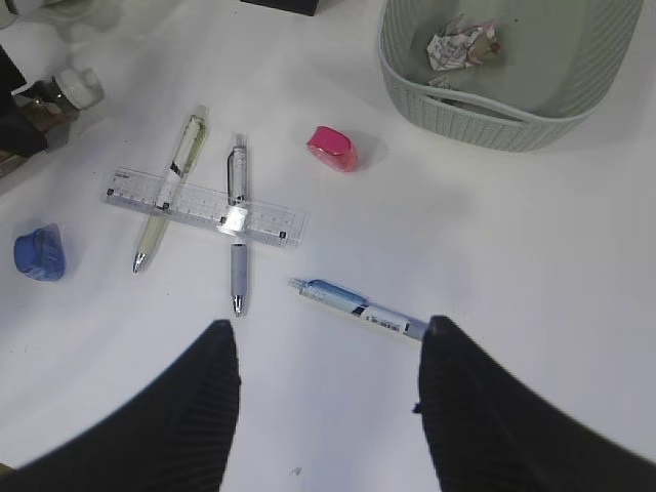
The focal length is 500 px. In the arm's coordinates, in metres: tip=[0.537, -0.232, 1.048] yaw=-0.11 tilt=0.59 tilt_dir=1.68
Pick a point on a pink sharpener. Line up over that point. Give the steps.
Pink sharpener: at (333, 148)
Going straight down, the gripper lands at: (368, 310)
Error right in the picture: about -0.023 m
Error up in the picture: about 0.119 m
Picture right, in the arm's axes = (cos(yaw), sin(yaw)) = (cos(-0.11), sin(-0.11)) = (0.994, -0.110)
Picture up, in the arm's axes = (-sin(yaw), cos(yaw)) = (0.110, 0.994)
Move = error right * picture right + error up * picture up = -0.023 * (0.994, -0.110) + 0.119 * (0.110, 0.994) = (-0.010, 0.121) m
New position = tip + move = (0.537, -0.232) + (-0.010, 0.121) = (0.527, -0.111) m
Length of the move = sqrt((-0.010)^2 + 0.121^2) = 0.121 m
Lined up to begin with (within 0.02 m)? 0.121 >= 0.02, so no
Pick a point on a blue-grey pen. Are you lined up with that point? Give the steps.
Blue-grey pen: at (320, 291)
Going straight down, the gripper lands at: (368, 310)
Error right in the picture: about -0.036 m
Error up in the picture: about 0.013 m
Picture right, in the arm's axes = (cos(yaw), sin(yaw)) = (cos(-0.11), sin(-0.11)) = (0.994, -0.110)
Picture up, in the arm's axes = (-sin(yaw), cos(yaw)) = (0.110, 0.994)
Move = error right * picture right + error up * picture up = -0.036 * (0.994, -0.110) + 0.013 * (0.110, 0.994) = (-0.034, 0.017) m
New position = tip + move = (0.537, -0.232) + (-0.034, 0.017) = (0.503, -0.215) m
Length of the move = sqrt((-0.034)^2 + 0.017^2) = 0.038 m
Lined up (within 0.02 m)? 0.038 >= 0.02, so no
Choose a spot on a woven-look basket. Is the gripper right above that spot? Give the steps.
Woven-look basket: at (568, 41)
Going straight down, the gripper lands at: (368, 310)
Error right in the picture: about 0.162 m
Error up in the picture: about 0.210 m
Picture right, in the arm's axes = (cos(yaw), sin(yaw)) = (cos(-0.11), sin(-0.11)) = (0.994, -0.110)
Picture up, in the arm's axes = (-sin(yaw), cos(yaw)) = (0.110, 0.994)
Move = error right * picture right + error up * picture up = 0.162 * (0.994, -0.110) + 0.210 * (0.110, 0.994) = (0.184, 0.191) m
New position = tip + move = (0.537, -0.232) + (0.184, 0.191) = (0.721, -0.041) m
Length of the move = sqrt(0.184^2 + 0.191^2) = 0.265 m
Lined up (within 0.02 m)? 0.265 >= 0.02, so no
